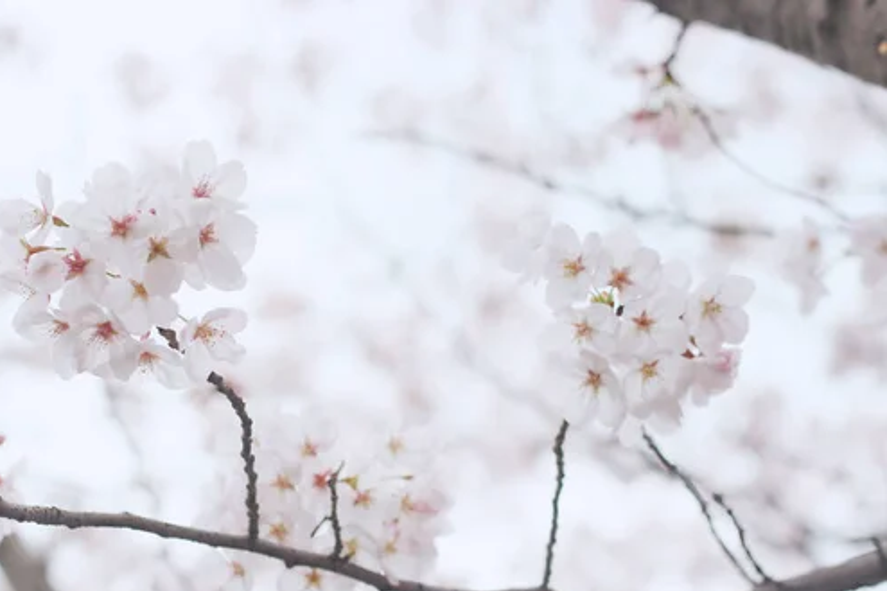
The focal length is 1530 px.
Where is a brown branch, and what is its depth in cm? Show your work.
Pixel: (570, 189)
Endpoints: (368, 135), (771, 236)
Size in pixels = sqrt((771 - 368)^2 + (236 - 135)^2) = 415 px
Physical size: about 27.6 cm
Distance = focal length * physical size / size in pixels = 1530 * 27.6 / 415 = 101.8 cm
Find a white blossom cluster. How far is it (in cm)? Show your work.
Pixel: (131, 268)
Endpoints: (18, 309), (254, 230)
Size in pixels = sqrt((254 - 18)^2 + (309 - 230)^2) = 249 px
Physical size: about 9.2 cm
Distance = focal length * physical size / size in pixels = 1530 * 9.2 / 249 = 56.5 cm
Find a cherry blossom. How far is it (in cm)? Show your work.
Pixel: (570, 264)
Endpoints: (562, 306), (573, 230)
Size in pixels = sqrt((573 - 562)^2 + (306 - 230)^2) = 77 px
Physical size: about 3.3 cm
Distance = focal length * physical size / size in pixels = 1530 * 3.3 / 77 = 65.6 cm
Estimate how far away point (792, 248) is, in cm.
91.6
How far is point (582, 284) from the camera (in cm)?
65.1
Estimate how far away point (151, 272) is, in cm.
55.9
